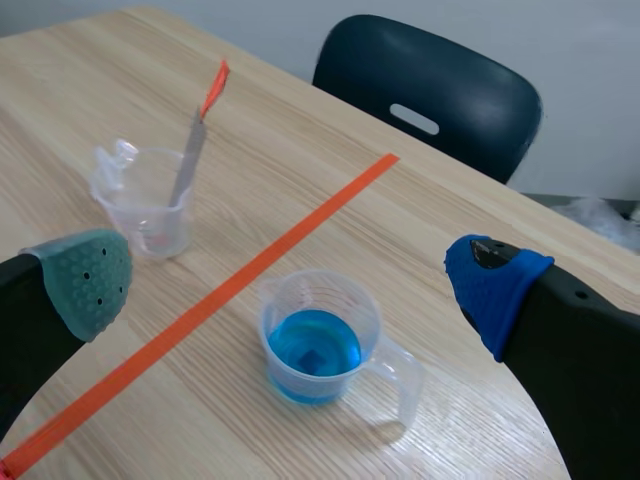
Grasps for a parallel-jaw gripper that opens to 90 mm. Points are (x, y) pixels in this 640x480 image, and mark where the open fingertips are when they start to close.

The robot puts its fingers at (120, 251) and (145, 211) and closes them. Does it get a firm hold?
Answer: Yes

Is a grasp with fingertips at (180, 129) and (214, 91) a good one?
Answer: No

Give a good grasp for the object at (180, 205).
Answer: [[159, 109], [236, 109]]

